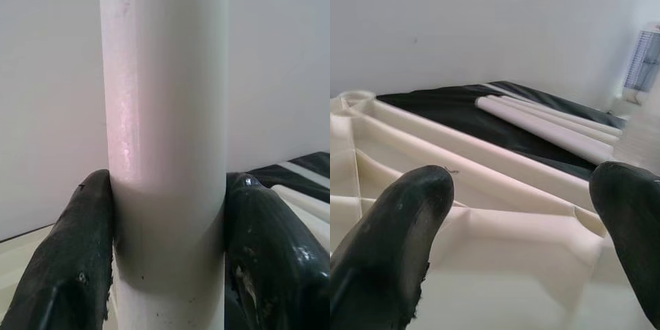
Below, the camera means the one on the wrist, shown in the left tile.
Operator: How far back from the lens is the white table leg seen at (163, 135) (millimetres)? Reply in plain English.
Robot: Measured from the camera, the white table leg seen at (163, 135) is 73 mm away.
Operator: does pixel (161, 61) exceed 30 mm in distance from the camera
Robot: yes
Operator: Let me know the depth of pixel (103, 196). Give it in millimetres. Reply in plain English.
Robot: From the viewpoint of this photo, pixel (103, 196) is 77 mm away.
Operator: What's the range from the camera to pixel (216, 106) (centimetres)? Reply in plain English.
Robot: From where the picture was taken, pixel (216, 106) is about 7.6 cm away.
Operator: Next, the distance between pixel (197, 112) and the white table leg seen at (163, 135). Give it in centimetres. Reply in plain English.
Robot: As the crow flies, pixel (197, 112) to the white table leg seen at (163, 135) is 1.0 cm.
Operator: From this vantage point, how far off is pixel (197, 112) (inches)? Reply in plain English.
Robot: The camera sees pixel (197, 112) at a depth of 2.9 in.
